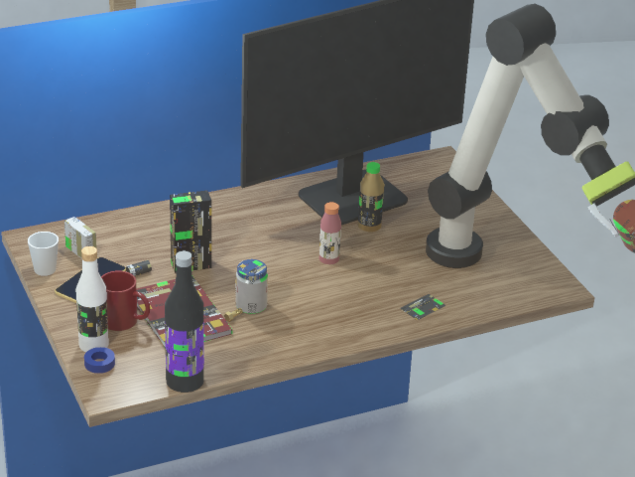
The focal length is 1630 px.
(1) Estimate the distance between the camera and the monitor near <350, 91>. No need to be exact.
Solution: That's 3.7 metres.
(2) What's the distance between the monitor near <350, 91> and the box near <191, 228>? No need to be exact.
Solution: approx 0.5 metres
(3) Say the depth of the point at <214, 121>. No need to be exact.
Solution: It's about 3.9 metres away.
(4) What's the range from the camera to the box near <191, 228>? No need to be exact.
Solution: 3.5 metres from the camera.
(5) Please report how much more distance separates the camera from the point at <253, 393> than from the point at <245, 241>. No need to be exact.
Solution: Approximately 0.7 metres.
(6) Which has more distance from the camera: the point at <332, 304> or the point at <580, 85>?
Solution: The point at <580, 85> is further away.
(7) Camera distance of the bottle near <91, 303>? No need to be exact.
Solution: Depth: 3.2 metres.
